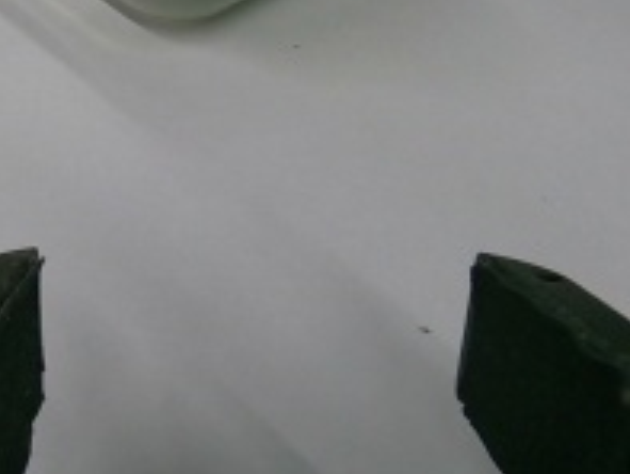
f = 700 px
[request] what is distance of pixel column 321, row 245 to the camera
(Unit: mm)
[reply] Estimated at 165 mm.
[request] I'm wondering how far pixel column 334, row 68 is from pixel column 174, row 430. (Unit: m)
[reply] About 0.121 m apart.
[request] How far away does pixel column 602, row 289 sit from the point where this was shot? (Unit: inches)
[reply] Roughly 6.9 in from the viewpoint.
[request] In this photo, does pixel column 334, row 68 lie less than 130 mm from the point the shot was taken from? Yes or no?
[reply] No.
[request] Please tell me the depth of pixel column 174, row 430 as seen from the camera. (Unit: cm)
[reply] Close to 12.9 cm.
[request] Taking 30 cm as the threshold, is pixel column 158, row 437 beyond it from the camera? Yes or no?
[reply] No.
